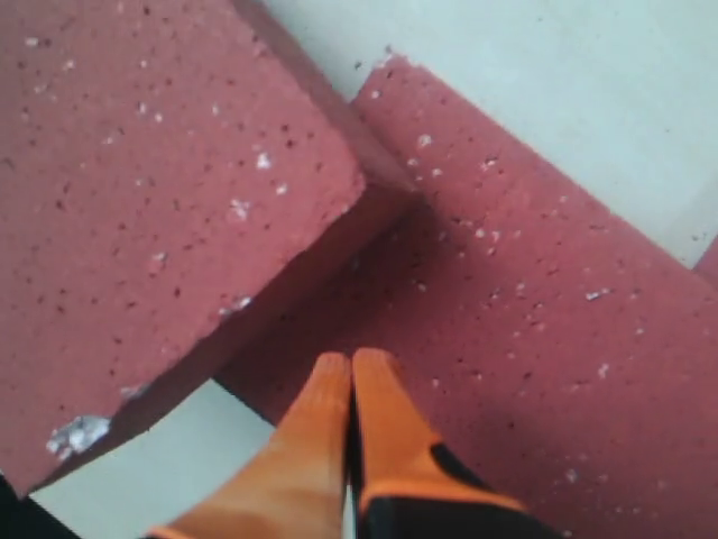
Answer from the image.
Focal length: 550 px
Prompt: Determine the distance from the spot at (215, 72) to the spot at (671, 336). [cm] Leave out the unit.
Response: 14.3

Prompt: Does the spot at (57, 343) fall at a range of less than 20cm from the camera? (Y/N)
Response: Y

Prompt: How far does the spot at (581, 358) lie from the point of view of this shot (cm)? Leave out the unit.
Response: 16.5

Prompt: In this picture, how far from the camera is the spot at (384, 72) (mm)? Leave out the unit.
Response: 161

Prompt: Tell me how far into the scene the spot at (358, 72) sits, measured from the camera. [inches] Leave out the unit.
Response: 8.2

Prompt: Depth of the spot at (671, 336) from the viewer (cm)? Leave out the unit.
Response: 16.2

